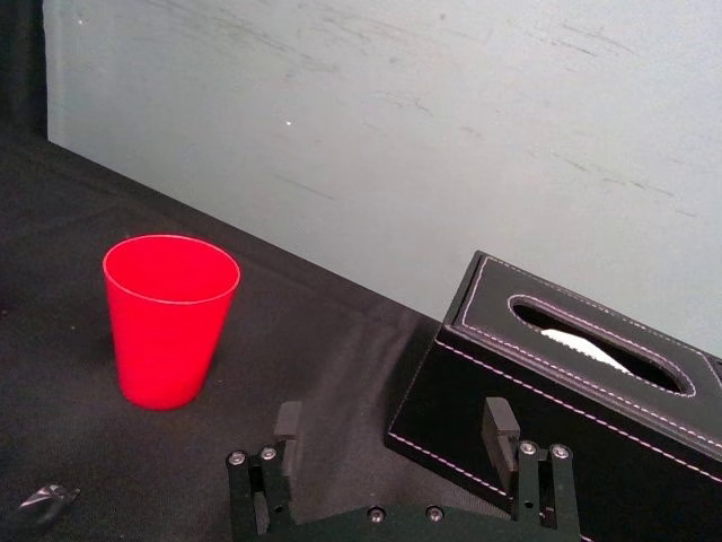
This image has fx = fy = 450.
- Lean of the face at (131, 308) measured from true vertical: 7°
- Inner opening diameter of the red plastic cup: 62 mm
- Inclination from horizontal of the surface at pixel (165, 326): 84°
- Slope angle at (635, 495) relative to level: 90°
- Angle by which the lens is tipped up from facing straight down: 62°
